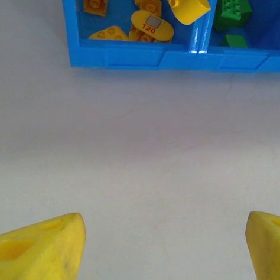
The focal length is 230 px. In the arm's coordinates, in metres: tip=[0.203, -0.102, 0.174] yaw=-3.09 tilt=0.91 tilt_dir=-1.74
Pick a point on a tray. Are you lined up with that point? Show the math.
Tray: at (149, 58)
Where the gripper would land if lowered vertically: (124, 236)
Offset right in the image ≈ 0.014 m
Offset up in the image ≈ 0.198 m
Image right, in the arm's axes = (cos(yaw), sin(yaw)) = (cos(-3.09), sin(-3.09)) = (-0.999, -0.052)
Image up, in the arm's axes = (-sin(yaw), cos(yaw)) = (0.052, -0.999)
Move = offset right × image right + offset up × image up = 0.014 × (-0.999, -0.052) + 0.198 × (0.052, -0.999) = (-0.004, -0.199) m
New position = tip + move = (0.203, -0.102) + (-0.004, -0.199) = (0.199, -0.301) m
Distance to move = √((-0.004)² + (-0.199)²) = 0.199 m
Lined up (within 0.02 m)? 0.199 ≥ 0.02, so no
